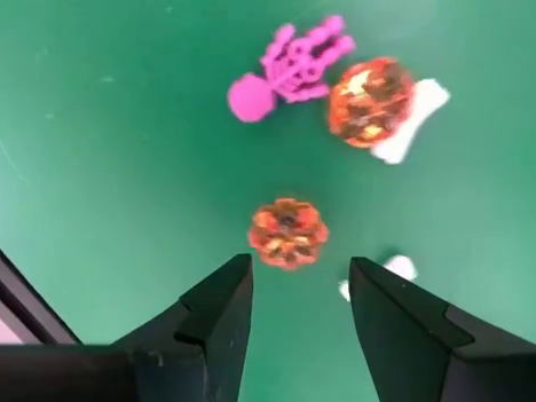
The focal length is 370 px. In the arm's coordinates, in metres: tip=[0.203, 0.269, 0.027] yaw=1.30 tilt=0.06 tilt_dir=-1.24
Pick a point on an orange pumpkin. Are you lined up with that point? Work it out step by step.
Orange pumpkin: at (288, 233)
Spot straight below the gripper: (305, 267)
Error right in the image ≈ -0.006 m
Error up in the image ≈ 0.012 m
Image right, in the arm's axes = (cos(yaw), sin(yaw)) = (cos(1.30), sin(1.30)) = (0.267, 0.964)
Image up, in the arm's axes = (-sin(yaw), cos(yaw)) = (-0.964, 0.267)
Move = error right × image right + error up × image up = -0.006 × (0.267, 0.964) + 0.012 × (-0.964, 0.267) = (-0.013, -0.003) m
Goal = tip + move = (0.203, 0.269) + (-0.013, -0.003) = (0.190, 0.266) m
Length of the move = √((-0.013)² + (-0.003)²) = 0.013 m
Lined up (within 0.02 m)? 0.013 < 0.02, so yes
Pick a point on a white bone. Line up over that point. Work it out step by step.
White bone: at (416, 112)
Spot straight below the gripper: (305, 267)
Error right in the image ≈ 0.027 m
Error up in the image ≈ 0.045 m
Image right, in the arm's axes = (cos(yaw), sin(yaw)) = (cos(1.30), sin(1.30)) = (0.267, 0.964)
Image up, in the arm's axes = (-sin(yaw), cos(yaw)) = (-0.964, 0.267)
Move = error right × image right + error up × image up = 0.027 × (0.267, 0.964) + 0.045 × (-0.964, 0.267) = (-0.036, 0.038) m
Goal = tip + move = (0.203, 0.269) + (-0.036, 0.038) = (0.167, 0.307) m
Length of the move = √((-0.036)² + 0.038²) = 0.052 m
Lined up before the move (within 0.02 m)? 0.052 ≥ 0.02, so no
